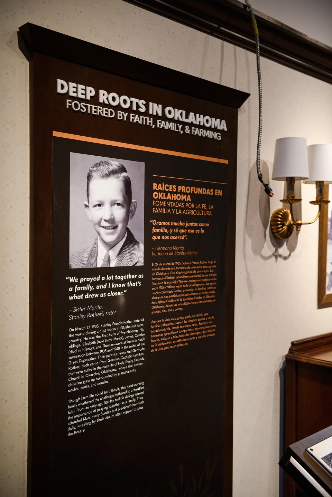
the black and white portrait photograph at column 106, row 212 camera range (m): 1.50
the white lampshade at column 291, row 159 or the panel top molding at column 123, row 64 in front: panel top molding
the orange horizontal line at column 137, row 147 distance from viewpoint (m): 1.56
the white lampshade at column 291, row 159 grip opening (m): 0.11
